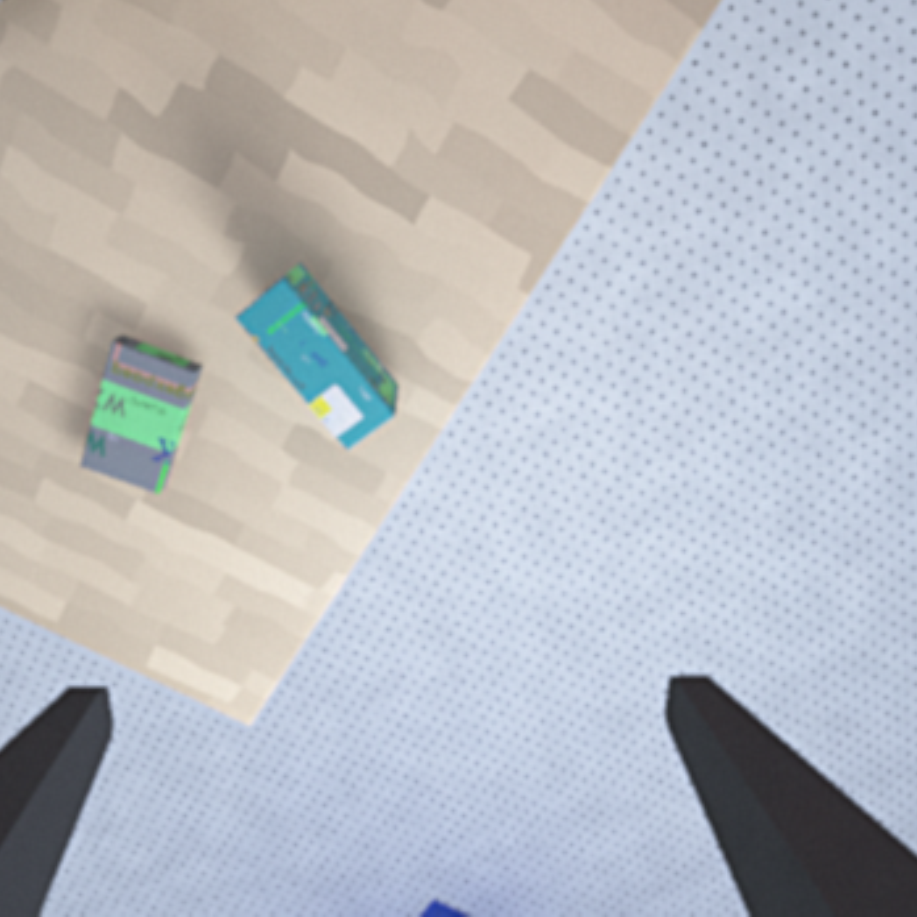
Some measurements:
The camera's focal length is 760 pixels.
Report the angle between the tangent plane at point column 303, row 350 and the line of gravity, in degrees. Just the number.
90
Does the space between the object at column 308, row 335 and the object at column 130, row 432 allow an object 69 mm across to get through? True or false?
false
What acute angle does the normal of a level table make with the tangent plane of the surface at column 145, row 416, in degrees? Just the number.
90
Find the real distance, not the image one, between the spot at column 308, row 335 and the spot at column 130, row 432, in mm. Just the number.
119
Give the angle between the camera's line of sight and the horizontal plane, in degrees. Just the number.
68
